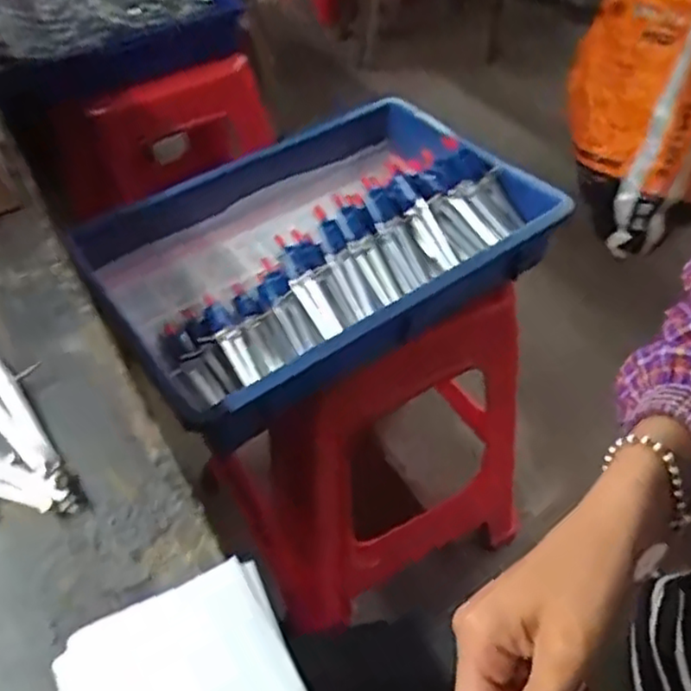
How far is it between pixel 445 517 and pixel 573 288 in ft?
2.32

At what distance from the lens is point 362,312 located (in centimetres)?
67.7

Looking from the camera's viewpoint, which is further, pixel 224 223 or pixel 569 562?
pixel 224 223

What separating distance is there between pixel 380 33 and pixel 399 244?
130.2 centimetres

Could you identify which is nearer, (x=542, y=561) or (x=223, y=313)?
(x=542, y=561)

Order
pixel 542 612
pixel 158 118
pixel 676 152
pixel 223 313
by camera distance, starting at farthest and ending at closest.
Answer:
pixel 676 152 → pixel 158 118 → pixel 223 313 → pixel 542 612

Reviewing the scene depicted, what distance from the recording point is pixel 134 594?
13.43 inches

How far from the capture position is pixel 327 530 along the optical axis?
2.482ft

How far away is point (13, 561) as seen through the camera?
0.35 meters

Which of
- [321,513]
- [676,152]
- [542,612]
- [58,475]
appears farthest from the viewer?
[676,152]

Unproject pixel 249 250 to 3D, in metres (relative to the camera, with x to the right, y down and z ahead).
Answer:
(-0.108, -0.107, 0.773)

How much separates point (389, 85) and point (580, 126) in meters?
0.64

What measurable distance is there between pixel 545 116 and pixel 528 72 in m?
0.16

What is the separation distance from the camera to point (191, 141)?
44.04 inches

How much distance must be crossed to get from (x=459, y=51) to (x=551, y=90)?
398 mm

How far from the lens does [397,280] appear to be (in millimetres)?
681

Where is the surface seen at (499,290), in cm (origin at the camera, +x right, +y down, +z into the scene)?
(15.2, -5.4, 67.9)

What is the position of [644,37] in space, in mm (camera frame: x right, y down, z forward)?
(576, -592, 1323)

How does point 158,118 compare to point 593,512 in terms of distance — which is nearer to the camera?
point 593,512

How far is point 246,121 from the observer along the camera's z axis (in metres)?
1.24

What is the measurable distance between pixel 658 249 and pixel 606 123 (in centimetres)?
27.0

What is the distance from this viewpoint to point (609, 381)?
144.5 centimetres

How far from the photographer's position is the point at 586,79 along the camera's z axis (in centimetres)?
134.3
